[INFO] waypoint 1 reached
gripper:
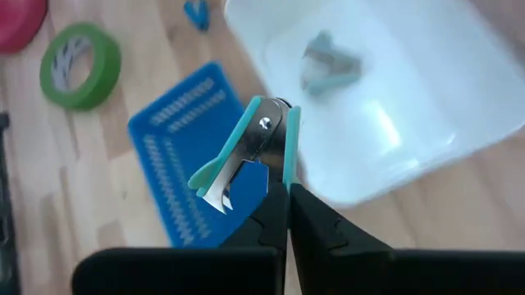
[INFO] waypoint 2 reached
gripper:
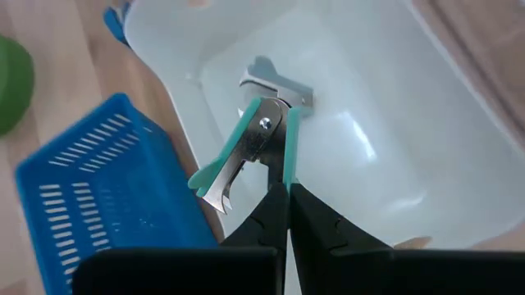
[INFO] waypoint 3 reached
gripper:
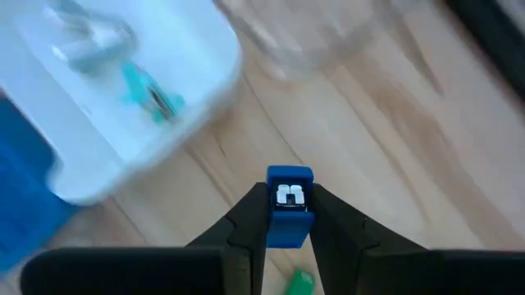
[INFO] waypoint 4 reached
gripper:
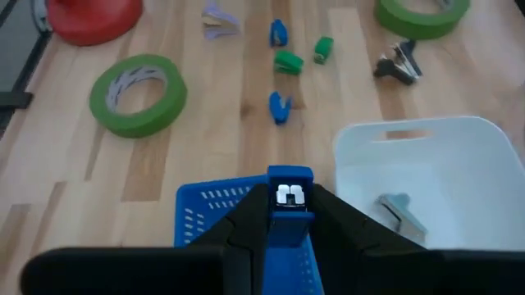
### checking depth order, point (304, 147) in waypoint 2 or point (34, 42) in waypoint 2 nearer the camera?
point (304, 147) in waypoint 2

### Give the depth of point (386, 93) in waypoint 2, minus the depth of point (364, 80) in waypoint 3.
-34 millimeters

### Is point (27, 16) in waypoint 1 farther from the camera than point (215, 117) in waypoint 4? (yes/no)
yes

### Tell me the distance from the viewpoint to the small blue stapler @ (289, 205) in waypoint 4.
about 94 millimeters

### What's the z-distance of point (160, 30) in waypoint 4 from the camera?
about 415 millimeters

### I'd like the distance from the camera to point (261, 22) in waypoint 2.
about 216 millimeters

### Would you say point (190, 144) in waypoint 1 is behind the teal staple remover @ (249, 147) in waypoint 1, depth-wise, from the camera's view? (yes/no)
yes

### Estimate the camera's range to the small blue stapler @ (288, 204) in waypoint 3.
about 93 millimeters

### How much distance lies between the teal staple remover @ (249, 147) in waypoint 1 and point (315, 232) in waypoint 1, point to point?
about 59 millimeters

